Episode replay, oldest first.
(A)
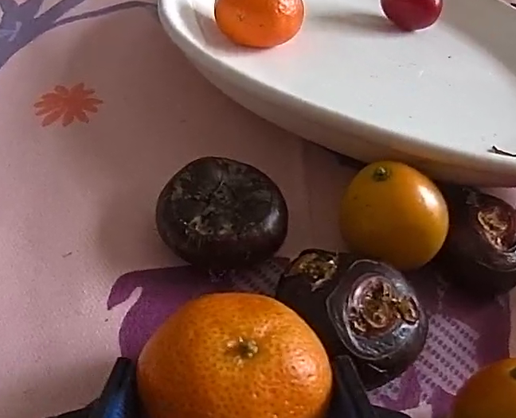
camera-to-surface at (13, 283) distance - 0.15 m
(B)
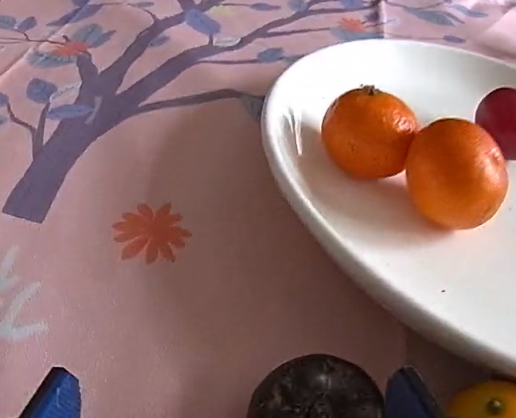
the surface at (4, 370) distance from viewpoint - 0.15 m
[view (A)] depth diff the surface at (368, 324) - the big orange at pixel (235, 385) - 0.04 m
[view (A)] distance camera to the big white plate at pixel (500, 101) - 0.25 m
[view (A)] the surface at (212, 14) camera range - 0.26 m
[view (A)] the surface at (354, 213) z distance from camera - 0.15 m
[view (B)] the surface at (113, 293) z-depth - 0.18 m
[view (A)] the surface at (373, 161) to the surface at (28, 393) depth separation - 0.05 m
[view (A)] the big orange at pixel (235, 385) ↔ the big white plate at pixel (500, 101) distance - 0.23 m
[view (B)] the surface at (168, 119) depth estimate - 0.26 m
